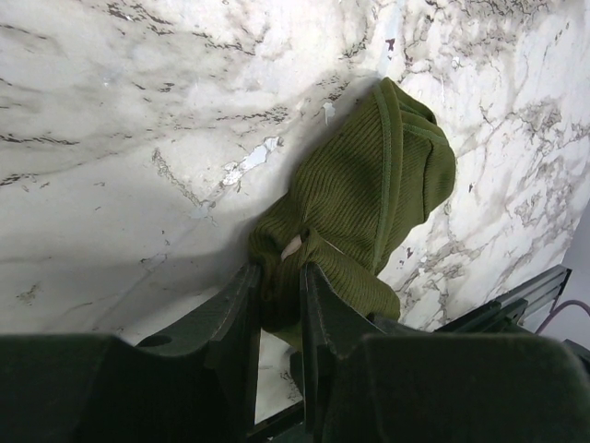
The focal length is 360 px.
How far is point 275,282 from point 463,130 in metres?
0.177

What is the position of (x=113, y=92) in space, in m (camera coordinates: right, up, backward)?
(-0.053, 0.038, -0.103)

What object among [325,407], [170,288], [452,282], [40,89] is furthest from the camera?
[452,282]

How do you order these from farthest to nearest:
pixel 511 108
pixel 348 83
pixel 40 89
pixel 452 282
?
pixel 452 282 > pixel 511 108 > pixel 348 83 > pixel 40 89

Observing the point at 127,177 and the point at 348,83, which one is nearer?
the point at 127,177

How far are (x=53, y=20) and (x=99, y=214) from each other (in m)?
0.053

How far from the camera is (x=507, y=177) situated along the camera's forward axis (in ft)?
1.054

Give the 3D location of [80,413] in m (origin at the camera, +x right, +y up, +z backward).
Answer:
(-0.019, -0.016, -0.031)

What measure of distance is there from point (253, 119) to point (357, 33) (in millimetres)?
62

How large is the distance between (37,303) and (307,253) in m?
0.091

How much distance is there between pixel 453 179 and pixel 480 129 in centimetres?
7.4

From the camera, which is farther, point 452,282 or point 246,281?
point 452,282

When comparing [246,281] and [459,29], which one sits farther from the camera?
[459,29]

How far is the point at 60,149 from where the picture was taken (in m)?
0.100

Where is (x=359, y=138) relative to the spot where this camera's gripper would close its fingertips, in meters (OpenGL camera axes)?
(0.033, 0.055, -0.003)

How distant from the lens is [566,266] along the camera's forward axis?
25.51 inches

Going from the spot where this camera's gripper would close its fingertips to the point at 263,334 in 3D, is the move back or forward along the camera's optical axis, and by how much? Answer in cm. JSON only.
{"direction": "forward", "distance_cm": 3.4}

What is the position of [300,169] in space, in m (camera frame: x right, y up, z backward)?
(0.001, 0.024, -0.153)

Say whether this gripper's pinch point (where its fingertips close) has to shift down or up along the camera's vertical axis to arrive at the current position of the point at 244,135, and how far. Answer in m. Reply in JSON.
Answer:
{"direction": "up", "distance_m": 0.053}

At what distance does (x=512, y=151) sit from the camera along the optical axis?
30.7 cm

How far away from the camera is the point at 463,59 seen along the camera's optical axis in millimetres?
211

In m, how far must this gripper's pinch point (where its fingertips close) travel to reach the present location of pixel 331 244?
0.025

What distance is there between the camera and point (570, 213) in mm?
531

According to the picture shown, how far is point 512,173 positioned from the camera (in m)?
0.324

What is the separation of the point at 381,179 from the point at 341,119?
3.4 centimetres

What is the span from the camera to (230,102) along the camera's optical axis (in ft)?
0.419

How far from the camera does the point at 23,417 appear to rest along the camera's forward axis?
0.096ft
